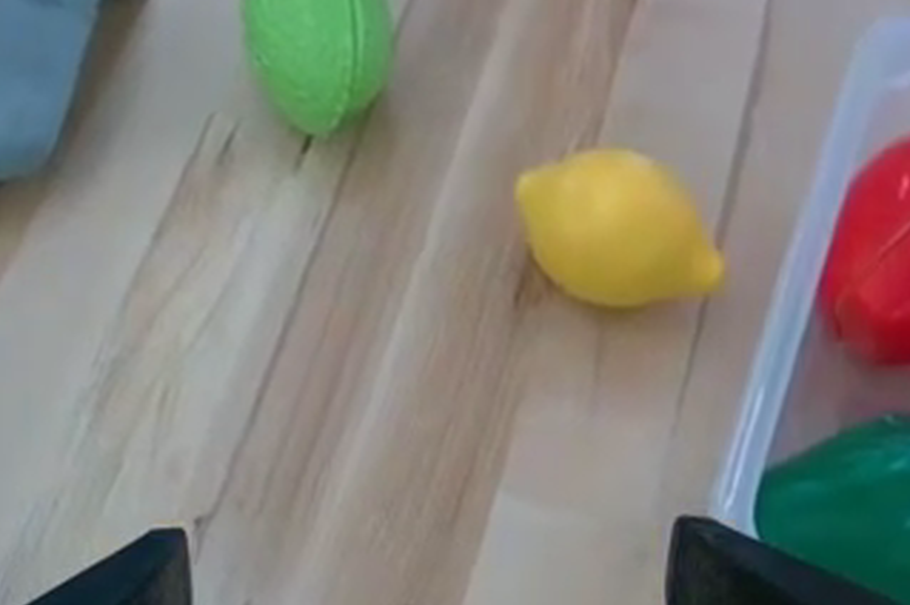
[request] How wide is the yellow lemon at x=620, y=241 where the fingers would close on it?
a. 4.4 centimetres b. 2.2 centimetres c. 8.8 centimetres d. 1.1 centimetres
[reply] a
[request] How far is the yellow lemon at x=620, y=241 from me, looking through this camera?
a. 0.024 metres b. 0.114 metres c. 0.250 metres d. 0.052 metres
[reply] c
